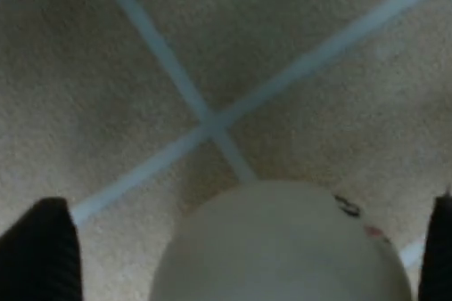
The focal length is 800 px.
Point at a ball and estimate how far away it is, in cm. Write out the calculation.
Location: (282, 288)
Endpoints: (155, 273), (405, 273)
Size in pixels = 405 − 155 = 250 px
Real size ≈ 3.5 cm
Depth = focal length × real size / size in pixels = 800 × 3.5 / 250 = 11.2 cm
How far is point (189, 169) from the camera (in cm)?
13.8
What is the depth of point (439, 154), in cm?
14.1
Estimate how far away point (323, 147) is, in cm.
13.9
